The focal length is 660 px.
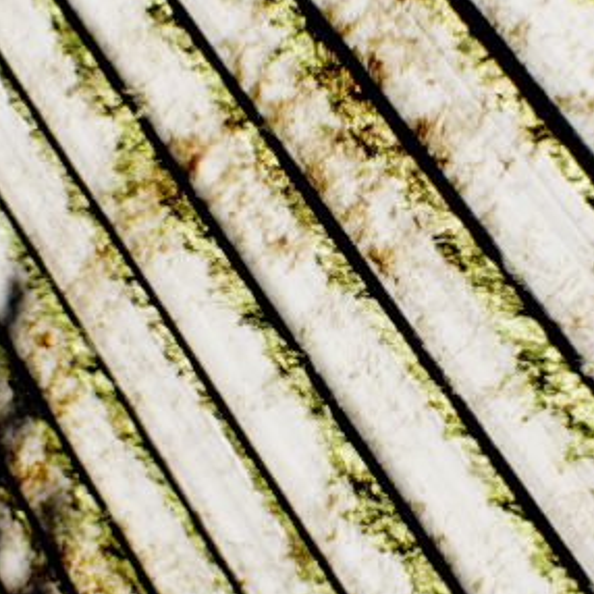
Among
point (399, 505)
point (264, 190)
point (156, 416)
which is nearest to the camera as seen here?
point (399, 505)

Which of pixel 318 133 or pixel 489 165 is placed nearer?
pixel 489 165

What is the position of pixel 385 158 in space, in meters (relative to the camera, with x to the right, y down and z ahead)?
(0.20, -0.30, 1.42)

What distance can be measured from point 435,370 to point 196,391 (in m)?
0.62

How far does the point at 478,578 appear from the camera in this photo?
139cm

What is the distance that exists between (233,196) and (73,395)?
0.74m

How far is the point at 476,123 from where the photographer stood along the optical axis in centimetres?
132

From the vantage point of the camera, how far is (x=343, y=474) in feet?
4.99

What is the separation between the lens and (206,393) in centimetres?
168

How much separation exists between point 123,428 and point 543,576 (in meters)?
1.10

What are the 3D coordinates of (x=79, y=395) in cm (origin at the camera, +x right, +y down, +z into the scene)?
(-58, 27, 187)

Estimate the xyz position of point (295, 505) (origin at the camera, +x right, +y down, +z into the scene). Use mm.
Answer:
(5, 495, 1587)

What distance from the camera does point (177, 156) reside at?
5.45 ft

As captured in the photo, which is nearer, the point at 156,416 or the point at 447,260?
the point at 447,260

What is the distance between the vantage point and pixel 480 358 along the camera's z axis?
1.35 meters

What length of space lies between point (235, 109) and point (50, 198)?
61 centimetres

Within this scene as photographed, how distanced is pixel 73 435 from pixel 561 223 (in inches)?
54.9

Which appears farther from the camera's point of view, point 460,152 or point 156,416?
point 156,416

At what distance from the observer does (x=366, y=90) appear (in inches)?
56.0

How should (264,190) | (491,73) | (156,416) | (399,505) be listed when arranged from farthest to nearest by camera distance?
(156,416) → (264,190) → (399,505) → (491,73)

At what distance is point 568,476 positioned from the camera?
4.23 ft

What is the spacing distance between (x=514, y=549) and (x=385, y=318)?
55 cm

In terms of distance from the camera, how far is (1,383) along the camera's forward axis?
79.0 inches
